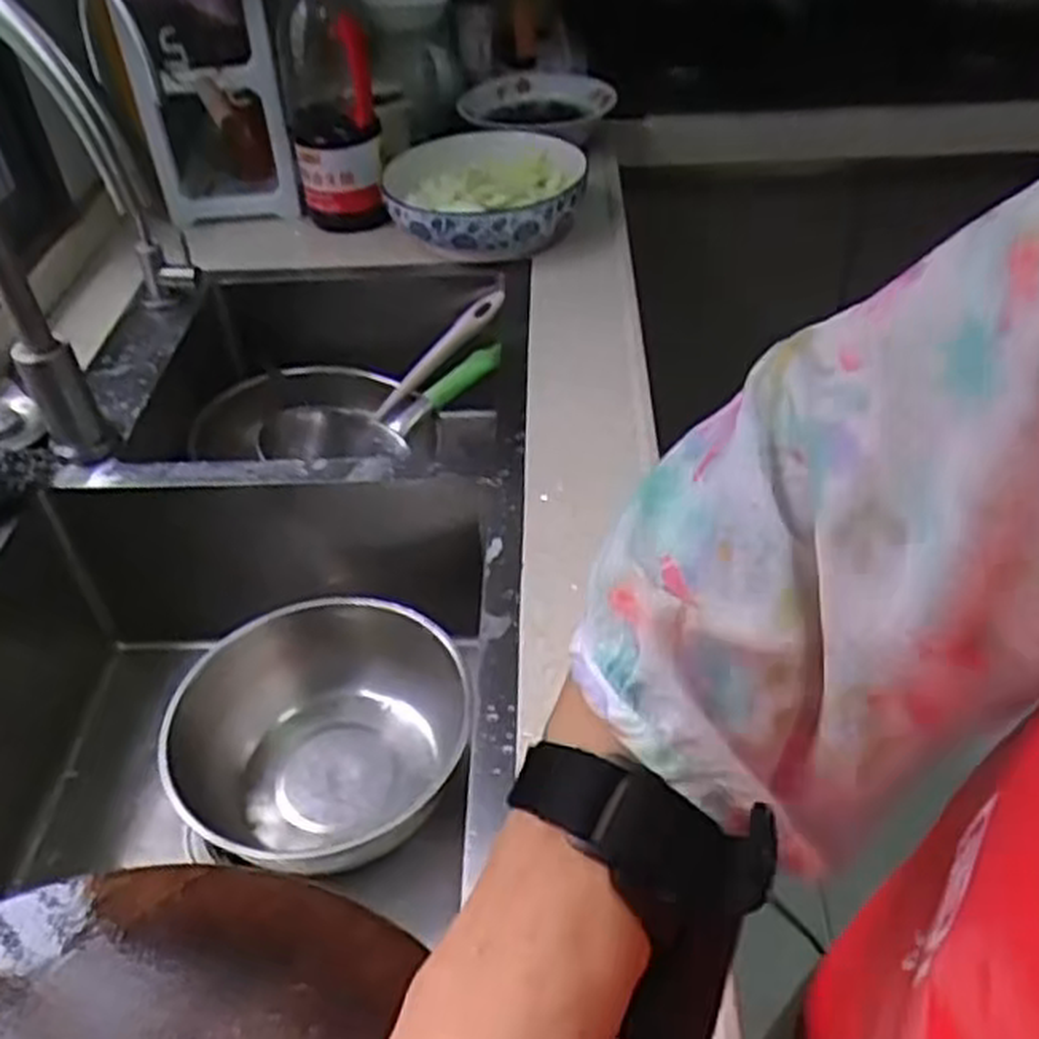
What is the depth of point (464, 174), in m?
1.060
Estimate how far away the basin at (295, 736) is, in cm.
72.9
